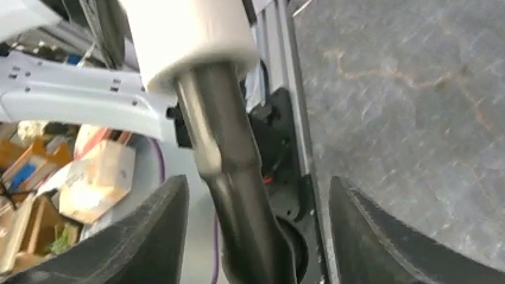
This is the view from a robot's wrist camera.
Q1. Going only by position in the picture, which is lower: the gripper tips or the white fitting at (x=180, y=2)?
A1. the gripper tips

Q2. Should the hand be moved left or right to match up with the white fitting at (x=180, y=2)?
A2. left

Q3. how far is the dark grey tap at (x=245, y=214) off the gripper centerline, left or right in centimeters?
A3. left 0.4 centimetres

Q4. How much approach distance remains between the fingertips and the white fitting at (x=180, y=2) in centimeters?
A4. roughly 3.7 centimetres

